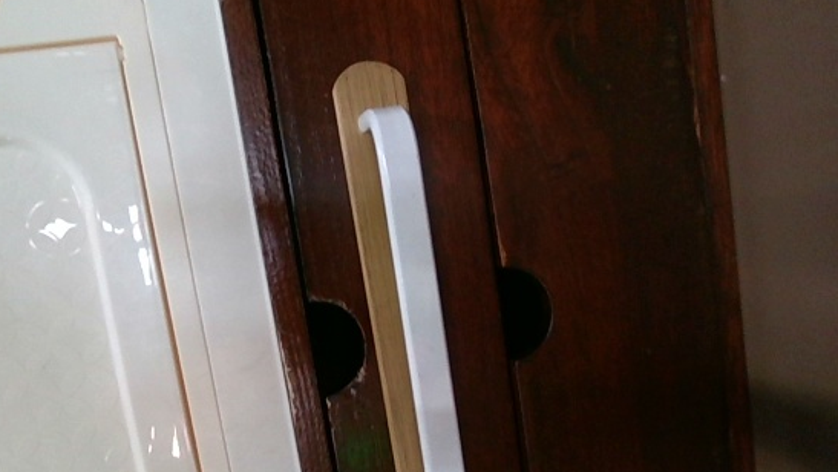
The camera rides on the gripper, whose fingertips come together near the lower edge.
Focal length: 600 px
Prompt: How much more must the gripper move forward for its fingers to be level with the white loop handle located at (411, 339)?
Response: Roughly 5.3 centimetres ahead of the tips.

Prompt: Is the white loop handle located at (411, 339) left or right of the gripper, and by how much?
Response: Best guess: 3.2 centimetres to the right.

